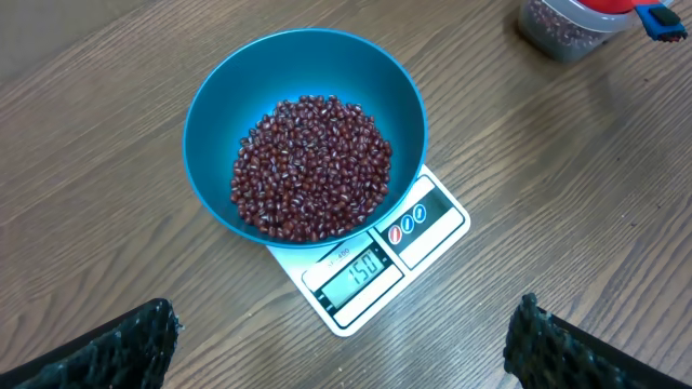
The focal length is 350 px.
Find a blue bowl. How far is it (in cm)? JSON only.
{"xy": [306, 61], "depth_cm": 29.0}
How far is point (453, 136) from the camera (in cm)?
34.8
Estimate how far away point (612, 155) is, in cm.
33.7
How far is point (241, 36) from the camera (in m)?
0.396
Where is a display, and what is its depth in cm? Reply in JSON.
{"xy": [357, 275], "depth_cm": 29.2}
